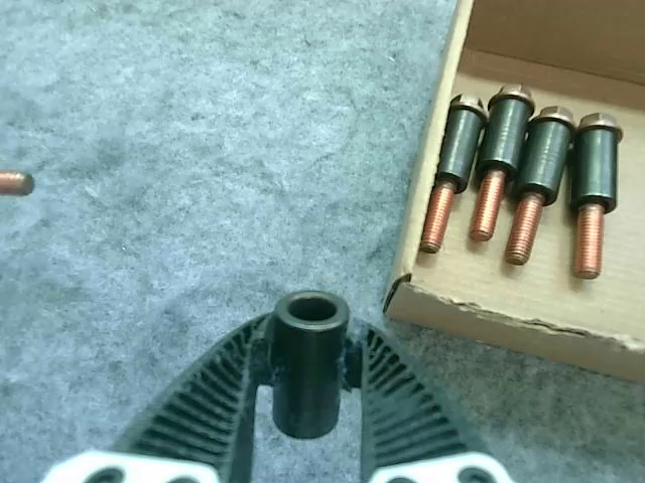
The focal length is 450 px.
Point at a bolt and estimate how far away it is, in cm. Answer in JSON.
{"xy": [511, 106], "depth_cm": 20.1}
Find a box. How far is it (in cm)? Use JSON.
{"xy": [571, 49], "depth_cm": 22.1}
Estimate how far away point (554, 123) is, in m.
0.20
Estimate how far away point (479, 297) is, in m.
0.18
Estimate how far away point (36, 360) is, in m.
0.17
